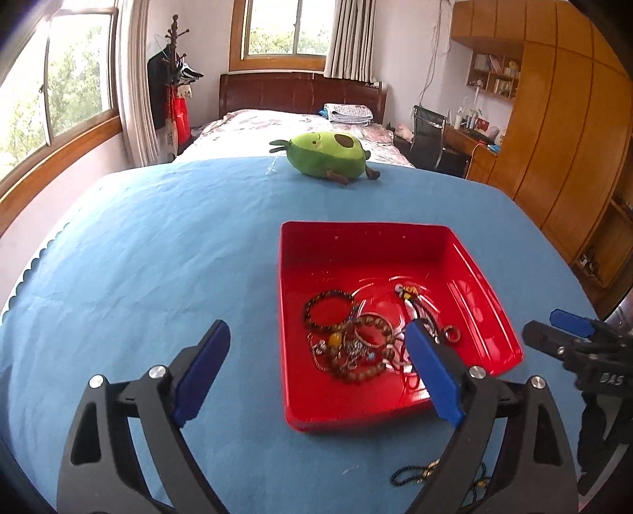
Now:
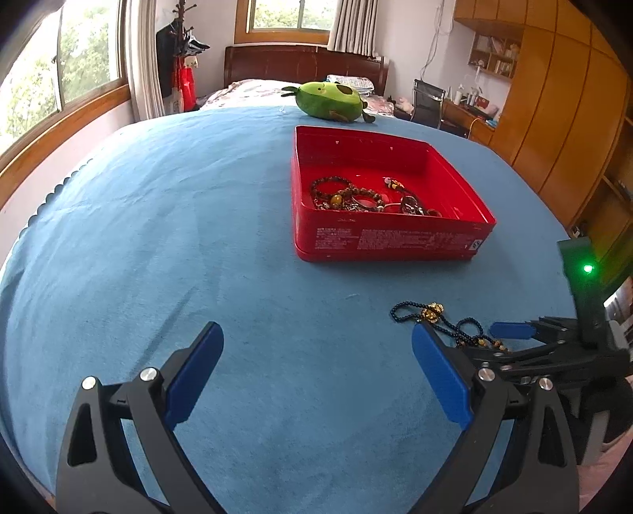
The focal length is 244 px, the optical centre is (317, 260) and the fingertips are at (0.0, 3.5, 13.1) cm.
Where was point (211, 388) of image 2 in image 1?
out of view
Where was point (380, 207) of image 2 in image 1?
[389, 347]
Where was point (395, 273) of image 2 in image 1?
[400, 432]
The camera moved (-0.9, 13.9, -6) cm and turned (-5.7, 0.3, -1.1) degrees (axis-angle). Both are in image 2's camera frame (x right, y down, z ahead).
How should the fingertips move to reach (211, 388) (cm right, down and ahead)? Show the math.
Match in image 1: out of view, so can't triangulate
Estimated depth ≈ 16.5 cm
Right of the camera ≈ -8.6 cm
Down from the camera ≈ 10.4 cm
Offset = (right, down, depth) - fingertips = (-8.6, 10.4, 16.5) - (0.0, 3.5, 13.1) = (-8.6, 6.9, 3.4) cm
Between the fingers? no
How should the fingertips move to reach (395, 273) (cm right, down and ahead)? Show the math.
Match in image 1: (400, 432)
Lens distortion: too large to triangulate
Estimated depth ≈ 26.4 cm
Right of the camera ≈ 8.8 cm
Down from the camera ≈ 1.4 cm
Offset = (right, down, depth) - fingertips = (8.8, 1.4, 26.4) - (0.0, 3.5, 13.1) = (8.8, -2.1, 13.3) cm
Between the fingers? no
